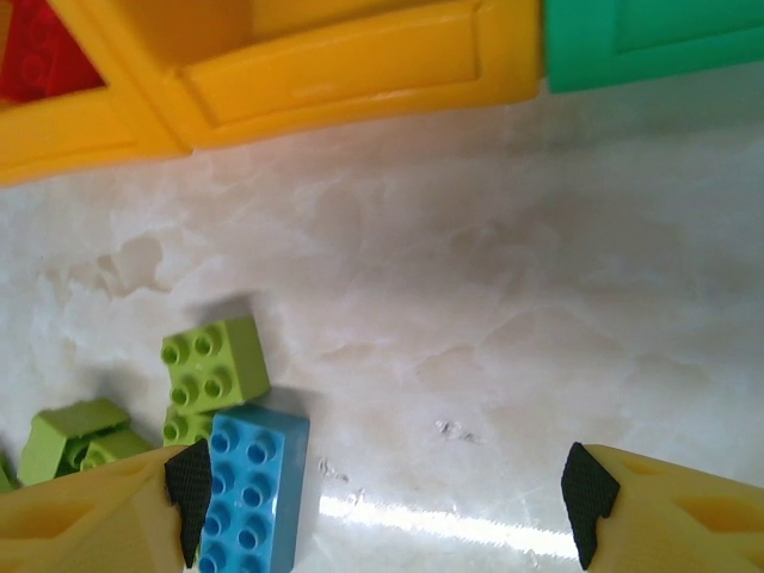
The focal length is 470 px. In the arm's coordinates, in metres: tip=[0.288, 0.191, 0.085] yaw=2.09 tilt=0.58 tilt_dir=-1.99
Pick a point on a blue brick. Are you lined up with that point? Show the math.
Blue brick: at (251, 490)
Going straight down, the gripper lands at: (463, 393)
Error right in the picture ≈ -0.073 m
Error up in the picture ≈ -0.037 m
Picture right, in the arm's axes = (cos(yaw), sin(yaw)) = (cos(2.09), sin(2.09)) = (-0.496, 0.868)
Picture up, in the arm's axes = (-sin(yaw), cos(yaw)) = (-0.868, -0.496)
Move = error right × picture right + error up × picture up = -0.073 × (-0.496, 0.868) + (-0.037) × (-0.868, -0.496) = (0.068, -0.045) m
Goal = tip + move = (0.288, 0.191) + (0.068, -0.045) = (0.356, 0.146) m
Length of the move = √(0.068² + (-0.045)²) = 0.082 m
Lined up (within 0.02 m)? 0.082 ≥ 0.02, so no
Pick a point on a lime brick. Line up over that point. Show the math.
Lime brick: at (215, 376)
Going straight down, the gripper lands at: (463, 393)
Error right in the picture ≈ -0.086 m
Error up in the picture ≈ 0.005 m
Picture right, in the arm's axes = (cos(yaw), sin(yaw)) = (cos(2.09), sin(2.09)) = (-0.496, 0.868)
Picture up, in the arm's axes = (-sin(yaw), cos(yaw)) = (-0.868, -0.496)
Move = error right × picture right + error up × picture up = -0.086 × (-0.496, 0.868) + 0.005 × (-0.868, -0.496) = (0.038, -0.077) m
Goal = tip + move = (0.288, 0.191) + (0.038, -0.077) = (0.326, 0.114) m
Length of the move = √(0.038² + (-0.077)²) = 0.086 m
Lined up before the move (within 0.02 m)? 0.086 ≥ 0.02, so no
